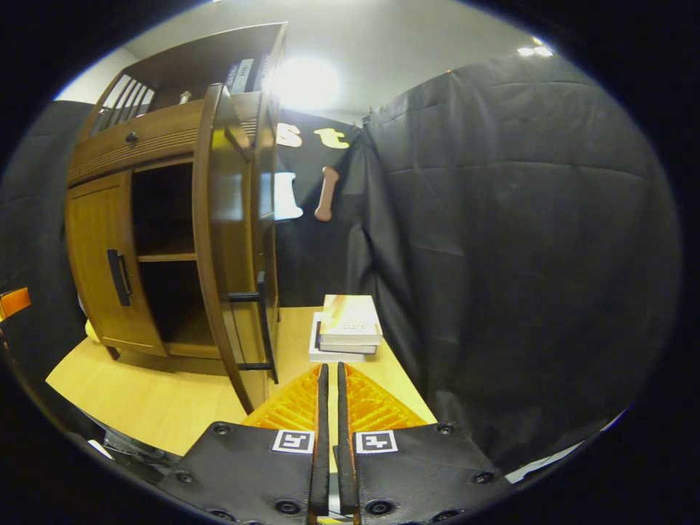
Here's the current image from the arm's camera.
Q: Find the distance between pixel (335,190) and the camera. Tell me briefly.
A: Pixel (335,190) has a depth from the camera of 46.9 inches.
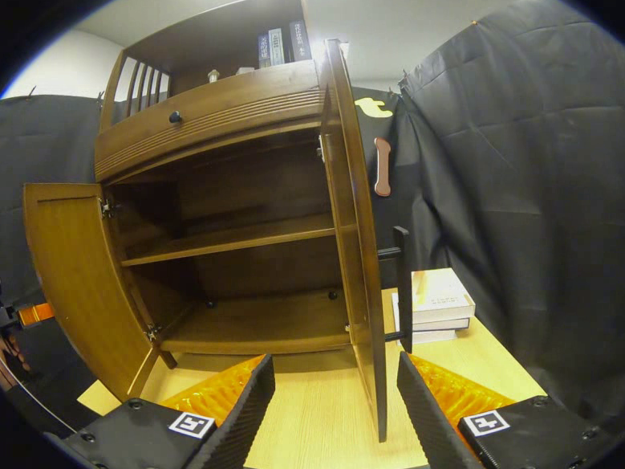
Q: Find the distance between pixel (176,373) and the camera. Tell me briefly.
A: Pixel (176,373) has a depth from the camera of 21.0 inches.
